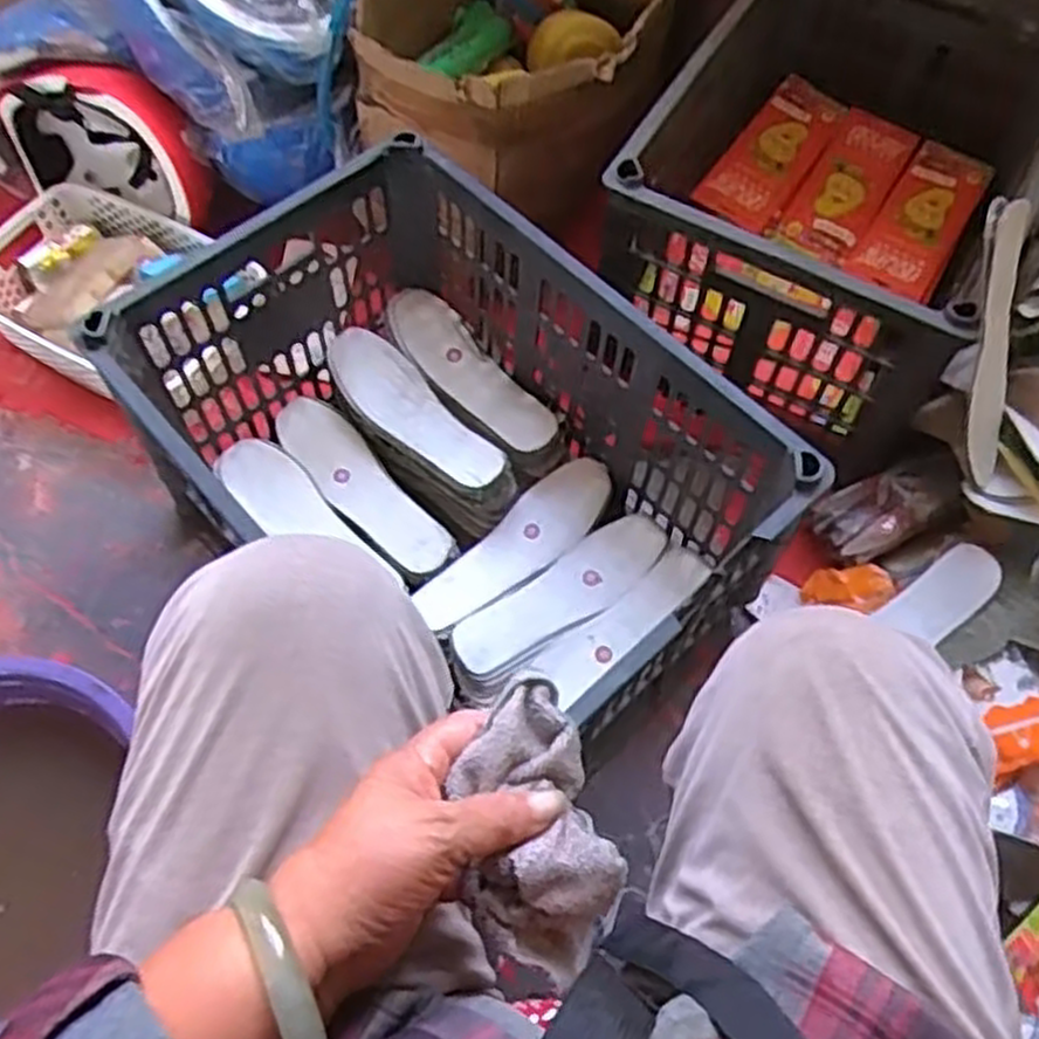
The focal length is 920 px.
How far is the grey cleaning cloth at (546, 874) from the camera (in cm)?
39.4
